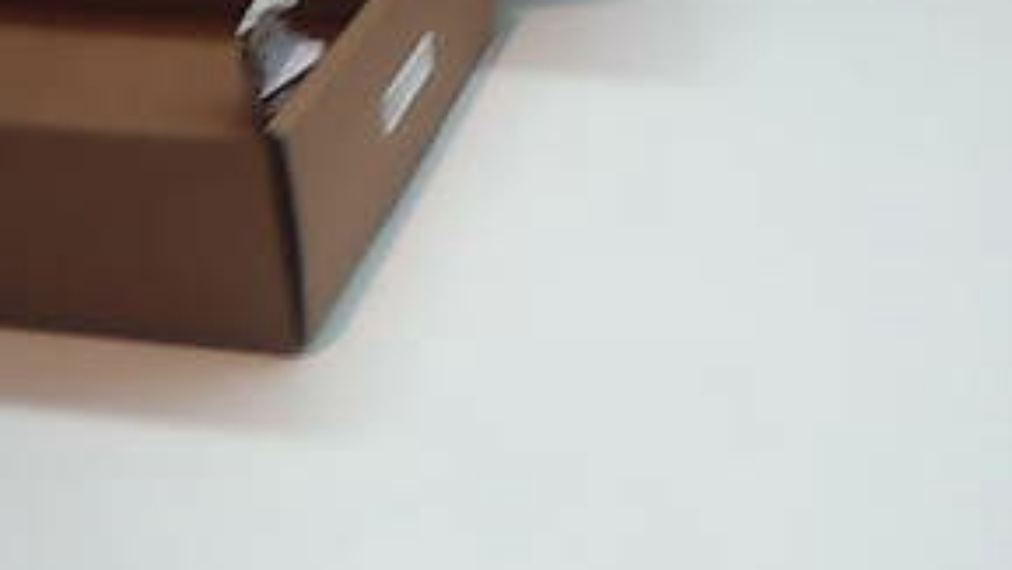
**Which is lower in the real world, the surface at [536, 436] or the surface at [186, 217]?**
It's the surface at [536, 436].

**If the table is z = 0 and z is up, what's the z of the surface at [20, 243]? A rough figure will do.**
Its height is 3 centimetres.

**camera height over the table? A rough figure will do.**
It's 24 centimetres up.

